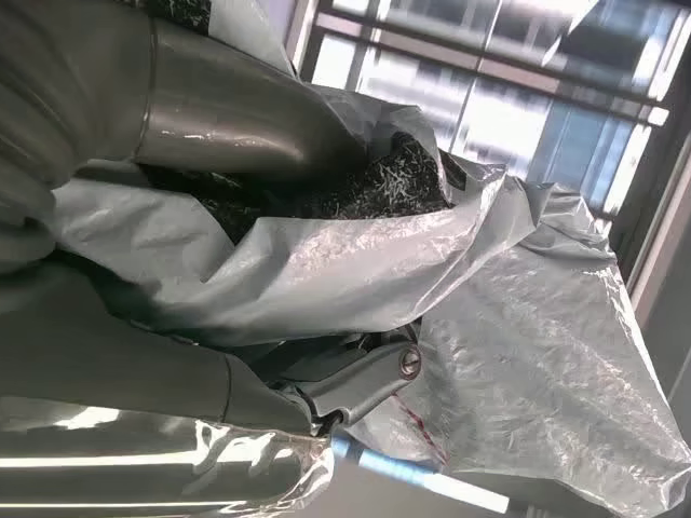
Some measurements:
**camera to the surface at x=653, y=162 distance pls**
2.05 m

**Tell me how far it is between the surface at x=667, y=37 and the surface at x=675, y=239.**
0.90 m

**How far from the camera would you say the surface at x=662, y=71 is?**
1.97 m

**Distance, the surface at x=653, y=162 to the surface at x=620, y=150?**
0.16 m

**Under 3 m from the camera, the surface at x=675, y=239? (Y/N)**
Y

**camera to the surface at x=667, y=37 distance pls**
1.95 m

